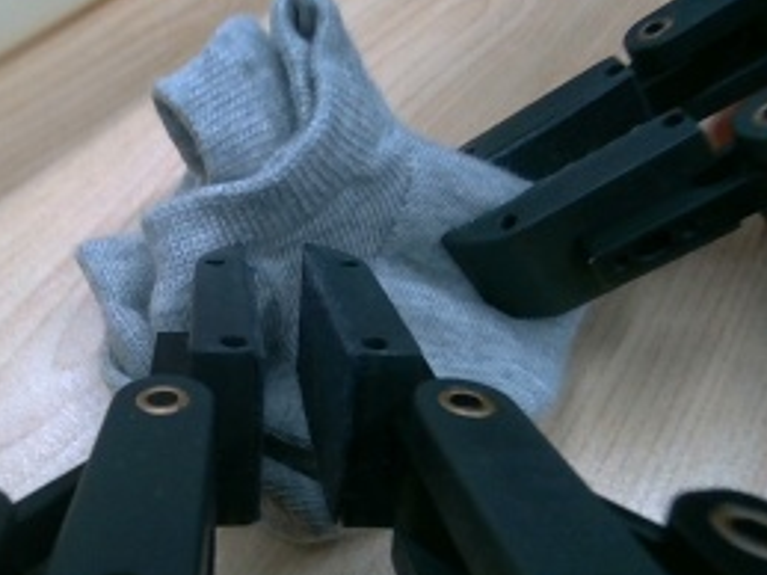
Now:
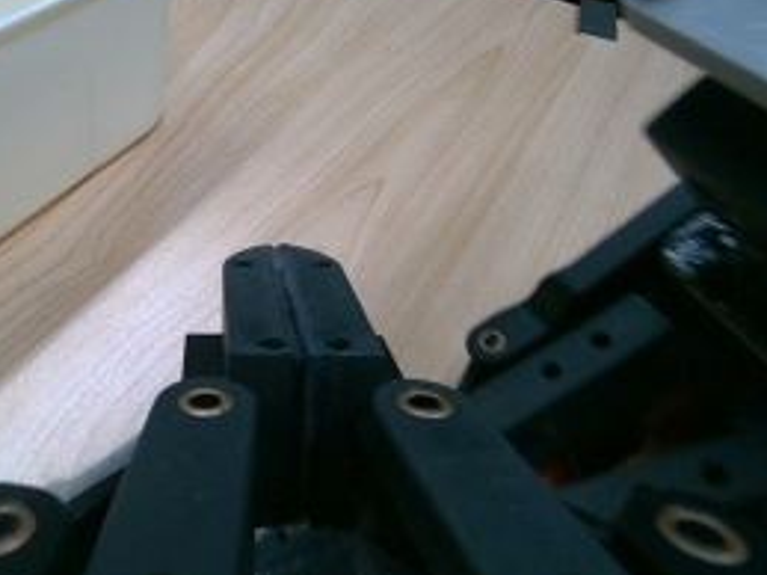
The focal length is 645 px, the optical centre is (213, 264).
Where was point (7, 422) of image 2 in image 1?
[142, 139]
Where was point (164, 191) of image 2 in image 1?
out of view
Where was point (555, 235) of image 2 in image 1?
out of view
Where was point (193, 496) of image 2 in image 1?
on the gripper
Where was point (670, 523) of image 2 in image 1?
on the gripper
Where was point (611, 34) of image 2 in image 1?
out of view
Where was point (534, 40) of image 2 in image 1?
out of view
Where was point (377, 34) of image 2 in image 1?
out of view
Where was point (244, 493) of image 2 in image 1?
on the gripper
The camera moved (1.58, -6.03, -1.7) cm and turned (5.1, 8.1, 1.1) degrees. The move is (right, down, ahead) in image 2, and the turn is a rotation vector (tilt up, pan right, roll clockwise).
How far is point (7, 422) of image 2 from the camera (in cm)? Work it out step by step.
Same point in image 1: (142, 139)
Lens distortion: small
Without the rotation = (142, 139) rotated by (-5.1, -8.1, -1.1) degrees = (47, 198)
Parallax in y = 198 - 422 = -224 px
Pixels from centre = 198 - 264 = -66 px
Depth = (focal length * move down - pixels from centre * move ahead) / parallax = (645 * (-6.03) - (-66) * (-1.7)) / (-224) = (-3889.35 - 112.2) / (-224) = -4001.55 / (-224) = 17.9 cm
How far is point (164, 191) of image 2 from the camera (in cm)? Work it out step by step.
Same point in image 1: out of view, so can't triangulate
Depth by eye: about 24.6 cm
